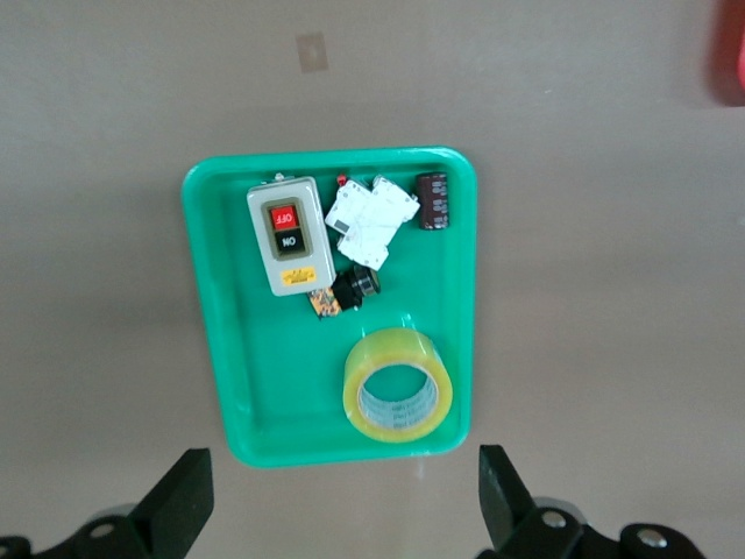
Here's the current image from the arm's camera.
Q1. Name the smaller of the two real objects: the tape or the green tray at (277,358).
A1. tape

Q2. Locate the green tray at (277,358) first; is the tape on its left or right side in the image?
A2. right

